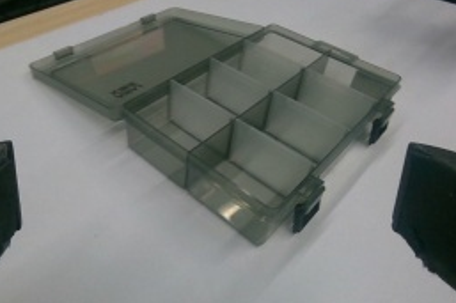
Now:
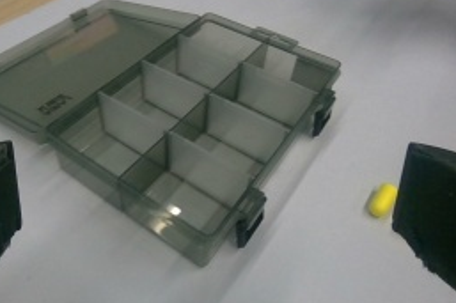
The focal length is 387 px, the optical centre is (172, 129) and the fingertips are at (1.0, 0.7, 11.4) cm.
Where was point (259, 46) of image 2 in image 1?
[320, 57]
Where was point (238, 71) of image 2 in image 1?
[300, 76]
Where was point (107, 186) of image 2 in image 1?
[176, 161]
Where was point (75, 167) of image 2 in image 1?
[146, 143]
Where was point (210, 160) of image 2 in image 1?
[273, 147]
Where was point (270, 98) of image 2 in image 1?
[329, 102]
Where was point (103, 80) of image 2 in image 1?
[173, 72]
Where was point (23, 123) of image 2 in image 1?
[99, 101]
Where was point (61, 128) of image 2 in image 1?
[136, 107]
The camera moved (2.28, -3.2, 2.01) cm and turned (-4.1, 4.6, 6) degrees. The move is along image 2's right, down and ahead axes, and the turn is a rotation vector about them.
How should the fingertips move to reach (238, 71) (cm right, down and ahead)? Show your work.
Match in image 1: (300, 76)
Lens distortion: small
Without the rotation = (300, 76) rotated by (4.1, -4.6, -6) degrees = (260, 38)
Parallax in y = 38 - 71 = -33 px
Pixels from centre = 38 - 129 = -91 px
Depth = (focal length * move down - pixels from centre * move ahead) / parallax = (387 * (-3.2) - (-91) * 2.01) / (-33) = (-1238.4 - (-182.91)) / (-33) = -1055.49 / (-33) = 32.0 cm
Right of the camera = (x - centre x) * depth / focal length = (238 - 172) * 32.0 / 387 = 5.5 cm
Down from the camera = (y - centre y) * depth / focal length = (71 - 129) * 32.0 / 387 = -4.8 cm
From the fingertips = (right, down, depth) - fingertips = (5.5, -4.8, 32.0) - (1.0, 0.7, 11.4) = (4.5, -5.5, 20.6) cm
Between the fingers? no
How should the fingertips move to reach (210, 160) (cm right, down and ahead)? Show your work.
Match in image 1: (273, 147)
Lens distortion: small
Without the rotation = (273, 147) rotated by (4.1, -4.6, -6) degrees = (240, 110)
Parallax in y = 110 - 160 = -50 px
Pixels from centre = 110 - 129 = -19 px
Depth = (focal length * move down - pixels from centre * move ahead) / parallax = (387 * (-3.2) - (-19) * 2.01) / (-50) = (-1238.4 - (-38.19)) / (-50) = -1200.21 / (-50) = 24.0 cm
Right of the camera = (x - centre x) * depth / focal length = (210 - 172) * 24.0 / 387 = 2.4 cm
Down from the camera = (y - centre y) * depth / focal length = (160 - 129) * 24.0 / 387 = 1.9 cm
From the fingertips = (right, down, depth) - fingertips = (2.4, 1.9, 24.0) - (1.0, 0.7, 11.4) = (1.4, 1.2, 12.6) cm
Between the fingers? no
